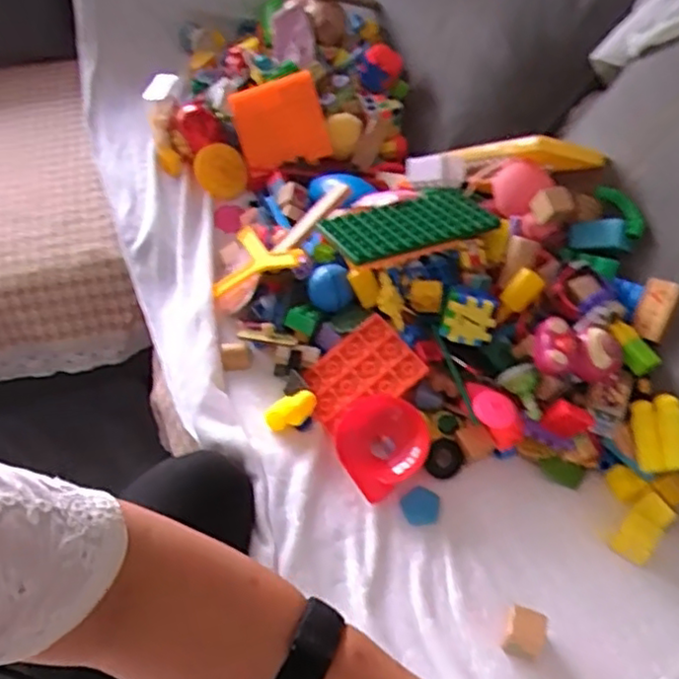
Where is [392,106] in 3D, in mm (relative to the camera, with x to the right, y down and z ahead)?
(80, -352, 1005)

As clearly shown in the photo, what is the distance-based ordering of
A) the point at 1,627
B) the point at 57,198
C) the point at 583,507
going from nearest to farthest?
the point at 1,627
the point at 583,507
the point at 57,198

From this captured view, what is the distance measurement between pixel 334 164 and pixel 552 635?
0.645m

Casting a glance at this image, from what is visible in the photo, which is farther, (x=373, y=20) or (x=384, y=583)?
(x=373, y=20)

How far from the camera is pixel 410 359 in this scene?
711mm

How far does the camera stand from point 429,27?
3.412 feet

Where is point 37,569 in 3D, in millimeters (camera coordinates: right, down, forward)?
(-123, 94, 271)

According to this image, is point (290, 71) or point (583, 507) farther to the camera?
point (290, 71)

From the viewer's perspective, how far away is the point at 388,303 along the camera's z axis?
74.1 cm

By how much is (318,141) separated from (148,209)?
263mm

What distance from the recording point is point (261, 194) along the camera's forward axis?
94.6 centimetres

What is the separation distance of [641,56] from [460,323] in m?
0.415

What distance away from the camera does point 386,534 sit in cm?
63.3

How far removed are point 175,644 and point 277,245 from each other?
57.2 centimetres

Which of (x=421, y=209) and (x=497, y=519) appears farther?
(x=421, y=209)

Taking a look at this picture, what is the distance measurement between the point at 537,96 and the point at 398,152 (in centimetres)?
21.5

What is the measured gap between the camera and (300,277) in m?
0.797

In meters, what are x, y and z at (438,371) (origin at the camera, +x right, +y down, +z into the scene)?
(0.105, 0.034, 0.705)

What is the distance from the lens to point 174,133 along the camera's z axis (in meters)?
0.976

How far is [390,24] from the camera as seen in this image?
1074mm

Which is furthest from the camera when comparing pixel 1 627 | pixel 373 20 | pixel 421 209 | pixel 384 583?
pixel 373 20

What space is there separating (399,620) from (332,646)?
0.280 metres

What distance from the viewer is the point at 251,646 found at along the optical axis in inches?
12.60
